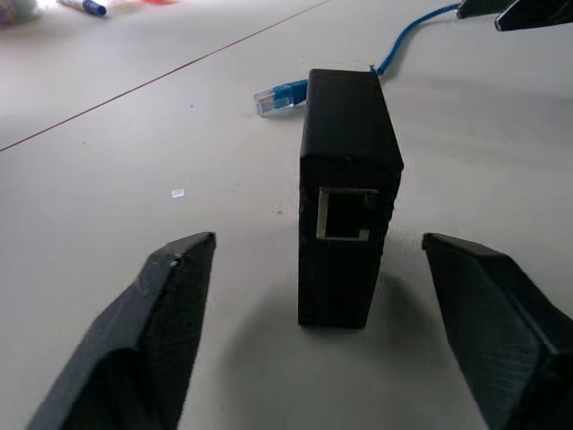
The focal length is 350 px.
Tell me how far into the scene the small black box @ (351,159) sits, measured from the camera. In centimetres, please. Somewhere near 7.4 centimetres.
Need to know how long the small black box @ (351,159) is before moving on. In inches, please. Approximately 3.1 inches.
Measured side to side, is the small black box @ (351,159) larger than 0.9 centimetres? Yes.
